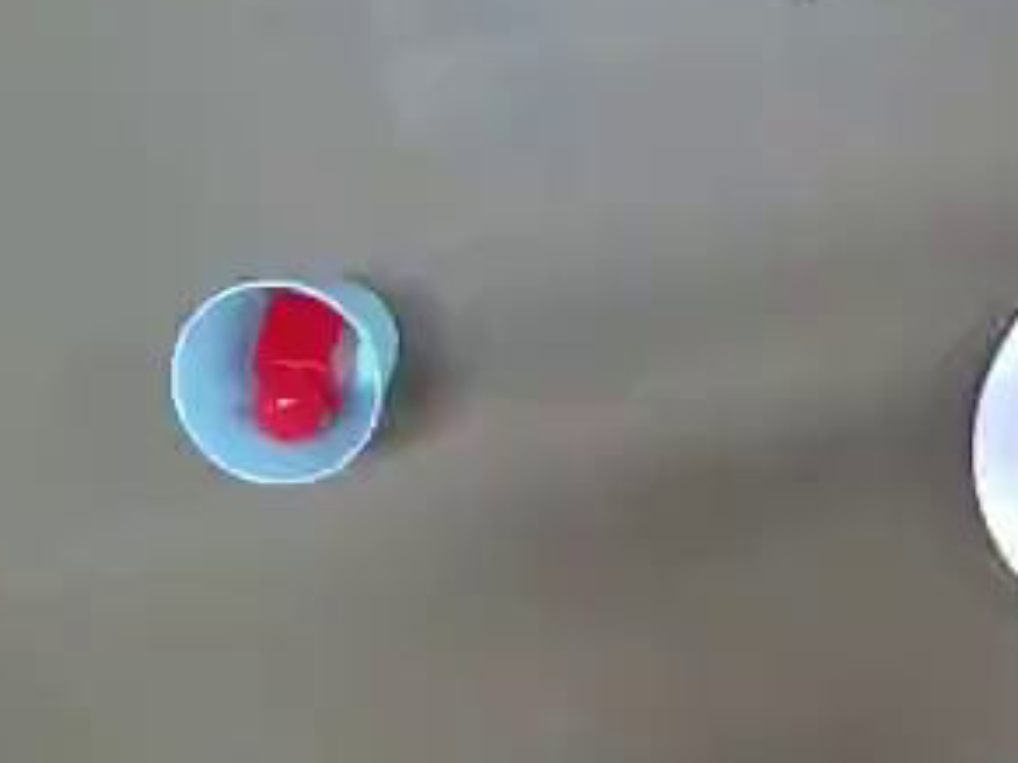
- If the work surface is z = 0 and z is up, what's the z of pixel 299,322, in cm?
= 4
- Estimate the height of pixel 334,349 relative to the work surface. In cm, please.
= 4
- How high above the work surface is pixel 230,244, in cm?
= 0
